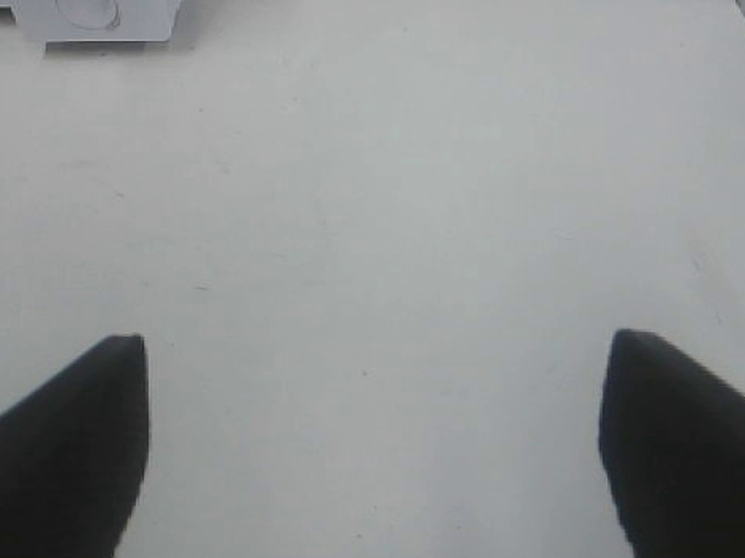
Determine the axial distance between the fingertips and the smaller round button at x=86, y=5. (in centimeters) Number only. 39.2
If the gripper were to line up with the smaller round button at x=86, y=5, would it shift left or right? left
